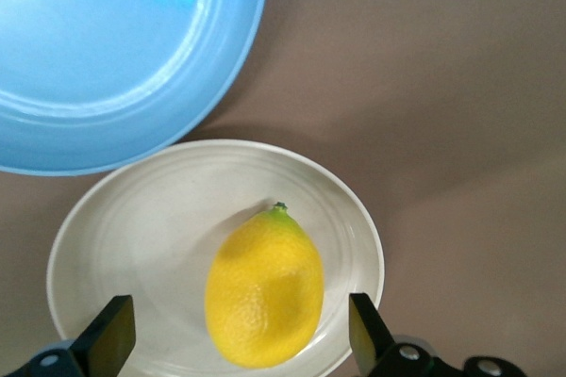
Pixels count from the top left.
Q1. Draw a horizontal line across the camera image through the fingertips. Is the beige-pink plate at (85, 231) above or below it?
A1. Above

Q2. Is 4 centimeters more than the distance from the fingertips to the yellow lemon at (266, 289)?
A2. Yes

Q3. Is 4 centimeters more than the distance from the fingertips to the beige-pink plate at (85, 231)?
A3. No

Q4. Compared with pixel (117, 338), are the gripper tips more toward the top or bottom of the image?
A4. Top

